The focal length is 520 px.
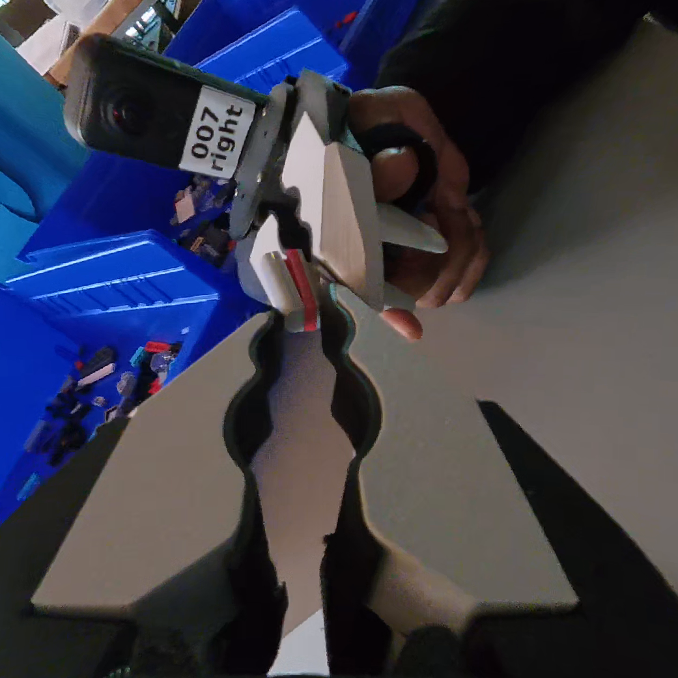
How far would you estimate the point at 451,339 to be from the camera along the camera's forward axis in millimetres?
274

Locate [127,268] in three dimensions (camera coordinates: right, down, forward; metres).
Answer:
(-0.143, -0.046, 0.343)

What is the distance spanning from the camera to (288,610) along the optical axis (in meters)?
0.235

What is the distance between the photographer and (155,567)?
0.065 metres

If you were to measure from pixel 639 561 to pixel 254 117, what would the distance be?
248 millimetres

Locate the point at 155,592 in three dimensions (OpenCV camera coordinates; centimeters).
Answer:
(-2.3, 3.2, 6.2)

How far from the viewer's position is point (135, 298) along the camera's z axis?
37.6cm

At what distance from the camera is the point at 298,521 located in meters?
0.260

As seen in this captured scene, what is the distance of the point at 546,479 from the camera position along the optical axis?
8.3 centimetres

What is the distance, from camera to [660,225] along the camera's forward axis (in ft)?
0.809

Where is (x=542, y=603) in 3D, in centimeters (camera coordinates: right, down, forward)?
(2.4, 3.3, 6.5)

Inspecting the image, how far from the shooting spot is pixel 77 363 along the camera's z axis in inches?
20.01

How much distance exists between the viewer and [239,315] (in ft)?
1.119
